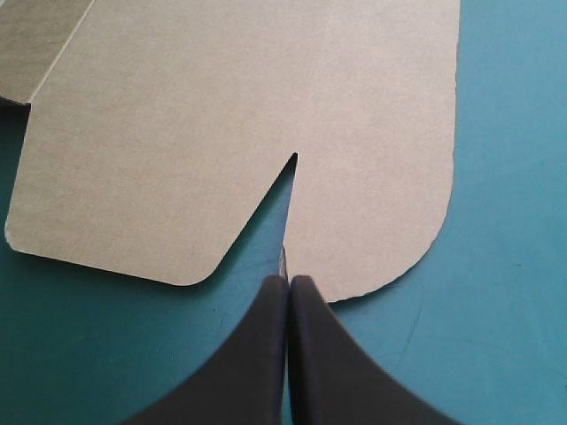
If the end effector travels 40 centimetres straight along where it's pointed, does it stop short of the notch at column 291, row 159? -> No.
